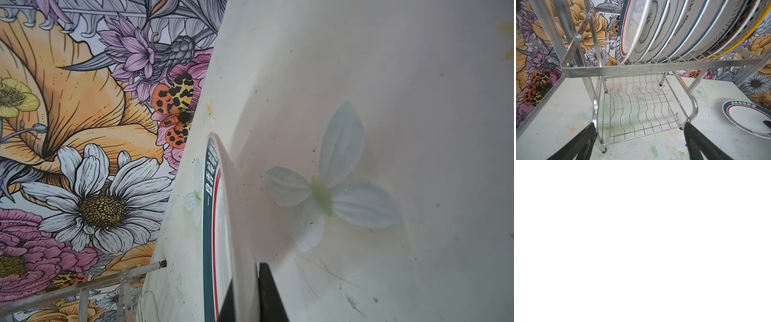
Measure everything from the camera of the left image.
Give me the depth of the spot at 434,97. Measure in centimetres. The spot at 434,97 sits about 10.2 centimetres away.
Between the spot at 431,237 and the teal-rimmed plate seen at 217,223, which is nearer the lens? The spot at 431,237 is the nearer one.
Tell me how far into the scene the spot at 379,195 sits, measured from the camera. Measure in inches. Estimated at 4.7 inches.
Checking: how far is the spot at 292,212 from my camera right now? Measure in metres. Looks like 0.170 metres.
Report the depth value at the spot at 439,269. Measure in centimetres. About 9.7 centimetres from the camera.
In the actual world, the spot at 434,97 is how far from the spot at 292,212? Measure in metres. My estimate is 0.122 metres.
